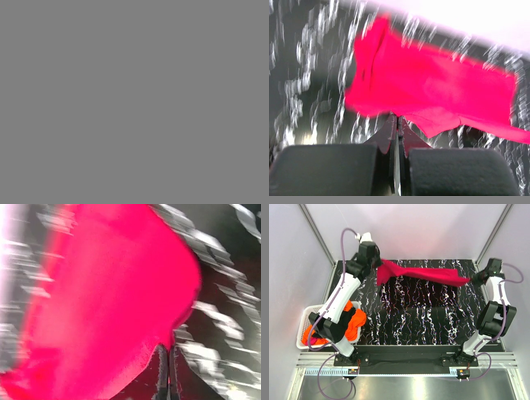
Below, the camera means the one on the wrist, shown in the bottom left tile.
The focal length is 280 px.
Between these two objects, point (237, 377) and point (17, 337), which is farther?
point (17, 337)

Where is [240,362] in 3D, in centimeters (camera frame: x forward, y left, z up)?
(29.5, -12.0, -6.7)

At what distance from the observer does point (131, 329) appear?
1.145ft

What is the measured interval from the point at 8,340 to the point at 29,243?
0.860 ft

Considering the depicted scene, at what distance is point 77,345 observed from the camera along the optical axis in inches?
17.39

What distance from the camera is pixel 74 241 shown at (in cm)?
39.2

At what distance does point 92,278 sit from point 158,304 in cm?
10.7

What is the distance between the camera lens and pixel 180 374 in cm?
10.4

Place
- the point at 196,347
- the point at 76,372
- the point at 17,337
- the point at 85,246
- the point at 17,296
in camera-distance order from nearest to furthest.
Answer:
the point at 196,347, the point at 85,246, the point at 76,372, the point at 17,296, the point at 17,337

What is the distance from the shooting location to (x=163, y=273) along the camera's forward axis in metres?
0.305

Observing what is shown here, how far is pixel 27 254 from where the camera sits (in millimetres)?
502

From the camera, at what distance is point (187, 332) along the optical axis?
0.330 meters

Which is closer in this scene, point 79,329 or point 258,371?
point 258,371

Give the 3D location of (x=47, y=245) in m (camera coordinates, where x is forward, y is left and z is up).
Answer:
(0.460, 0.125, 0.086)

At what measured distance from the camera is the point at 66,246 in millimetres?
408

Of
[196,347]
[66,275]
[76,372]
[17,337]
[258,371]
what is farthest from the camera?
[17,337]

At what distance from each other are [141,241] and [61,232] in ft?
0.522

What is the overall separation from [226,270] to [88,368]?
258mm

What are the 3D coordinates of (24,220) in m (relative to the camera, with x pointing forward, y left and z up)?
(0.479, 0.165, 0.128)

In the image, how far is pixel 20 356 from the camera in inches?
24.65

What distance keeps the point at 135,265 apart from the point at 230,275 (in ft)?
0.351

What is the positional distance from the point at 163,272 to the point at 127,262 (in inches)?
1.90
